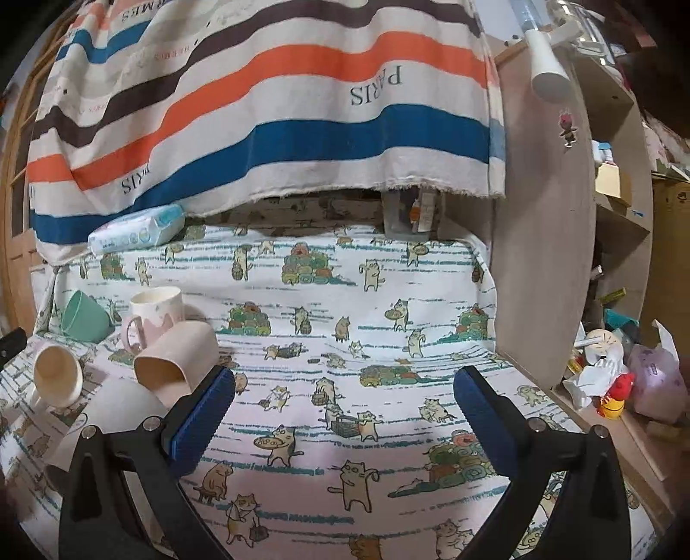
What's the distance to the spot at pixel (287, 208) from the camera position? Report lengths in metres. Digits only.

0.518

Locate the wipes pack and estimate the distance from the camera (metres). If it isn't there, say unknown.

(138, 231), 0.347 m

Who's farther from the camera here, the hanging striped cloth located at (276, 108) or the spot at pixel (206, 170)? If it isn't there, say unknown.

spot at pixel (206, 170)

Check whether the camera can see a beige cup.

yes

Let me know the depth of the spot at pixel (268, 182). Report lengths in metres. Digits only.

0.329

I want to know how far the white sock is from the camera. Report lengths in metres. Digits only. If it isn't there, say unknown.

unknown

